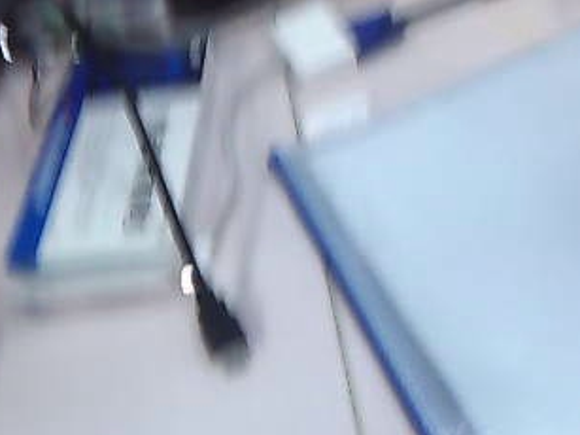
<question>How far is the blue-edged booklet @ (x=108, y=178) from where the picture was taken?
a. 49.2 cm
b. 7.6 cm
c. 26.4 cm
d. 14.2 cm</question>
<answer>a. 49.2 cm</answer>
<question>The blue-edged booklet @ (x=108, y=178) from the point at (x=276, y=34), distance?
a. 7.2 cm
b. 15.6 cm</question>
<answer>b. 15.6 cm</answer>
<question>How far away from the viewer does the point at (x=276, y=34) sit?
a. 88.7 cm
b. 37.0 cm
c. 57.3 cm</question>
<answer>c. 57.3 cm</answer>
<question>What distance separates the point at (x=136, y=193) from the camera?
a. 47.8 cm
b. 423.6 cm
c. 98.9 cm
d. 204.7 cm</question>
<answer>a. 47.8 cm</answer>
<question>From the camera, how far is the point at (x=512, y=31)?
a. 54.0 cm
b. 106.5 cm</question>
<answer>a. 54.0 cm</answer>
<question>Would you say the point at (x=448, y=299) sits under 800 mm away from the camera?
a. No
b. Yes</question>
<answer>b. Yes</answer>
